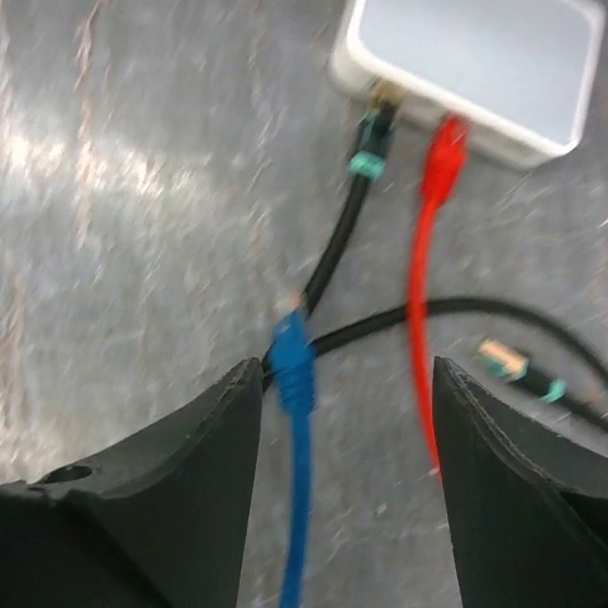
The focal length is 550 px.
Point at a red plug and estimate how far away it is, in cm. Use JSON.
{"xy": [446, 157], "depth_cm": 21.1}
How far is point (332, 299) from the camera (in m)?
0.211
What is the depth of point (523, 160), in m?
0.232
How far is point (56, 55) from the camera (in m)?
0.180
